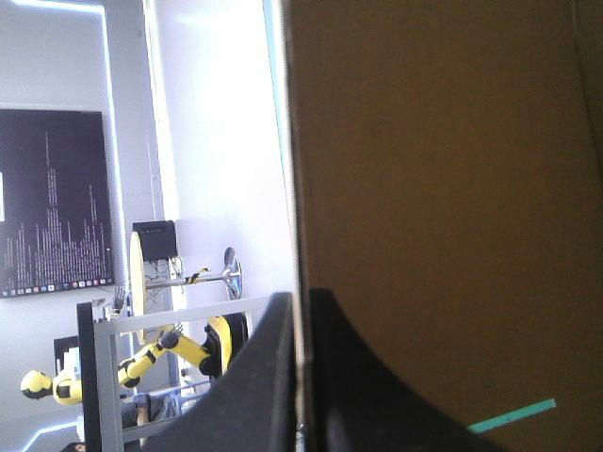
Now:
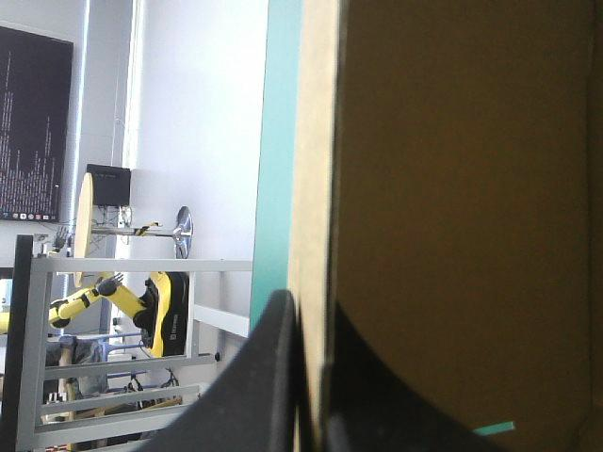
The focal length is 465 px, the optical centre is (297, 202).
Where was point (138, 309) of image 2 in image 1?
[202, 357]
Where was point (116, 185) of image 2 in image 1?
[162, 238]
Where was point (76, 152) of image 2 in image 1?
[121, 213]
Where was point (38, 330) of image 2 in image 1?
[110, 393]
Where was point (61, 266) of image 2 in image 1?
[122, 327]
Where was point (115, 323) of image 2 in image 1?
[183, 374]
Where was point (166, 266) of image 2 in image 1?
[220, 310]
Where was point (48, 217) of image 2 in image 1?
[105, 280]
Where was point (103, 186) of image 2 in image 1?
[150, 242]
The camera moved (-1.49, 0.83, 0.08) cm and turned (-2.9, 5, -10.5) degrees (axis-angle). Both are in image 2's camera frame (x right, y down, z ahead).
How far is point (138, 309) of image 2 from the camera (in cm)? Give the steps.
Match in image 1: (202, 357)
Lens distortion: small
Corrected for the turn = (202, 357) rotated by (2.9, -5, 10.5) degrees = (136, 311)
Parallax in x = 136 - 138 = -2 px, too small to triangulate
Depth by eye ≈ 329.8 cm
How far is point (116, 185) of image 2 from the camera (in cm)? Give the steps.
Match in image 1: (162, 238)
Lens distortion: small
Corrected for the turn = (162, 238) rotated by (2.9, -5, 10.5) degrees = (115, 186)
Parallax in x = 115 - 116 = -1 px, too small to triangulate
Depth by eye ≈ 498.4 cm
